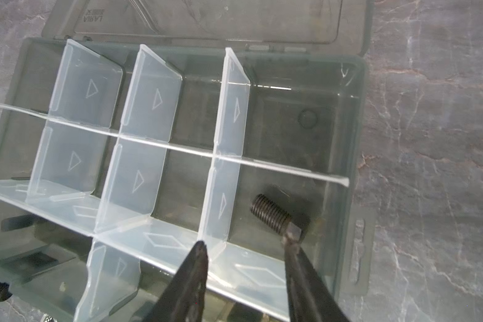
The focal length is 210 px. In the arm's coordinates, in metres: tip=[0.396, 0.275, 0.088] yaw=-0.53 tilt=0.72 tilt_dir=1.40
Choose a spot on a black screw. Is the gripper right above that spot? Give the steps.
Black screw: pixel (271, 212)
Spot straight below the gripper: (267, 224)
Offset right in the picture: about 0.004 m
Offset up in the picture: about 0.008 m
Picture right, in the arm's axes = (cos(yaw), sin(yaw)) = (cos(-0.53), sin(-0.53)) = (0.863, -0.506)
Picture up, in the arm's axes = (-sin(yaw), cos(yaw)) = (0.506, 0.863)
Move = offset right * picture right + offset up * picture up = 0.004 * (0.863, -0.506) + 0.008 * (0.506, 0.863) = (0.008, 0.005) m
Target = tip + move = (0.396, 0.275) + (0.008, 0.005) = (0.404, 0.280) m
Distance to move = sqrt(0.008^2 + 0.005^2) = 0.009 m
Lined up (within 0.02 m)? 0.009 < 0.02, so yes
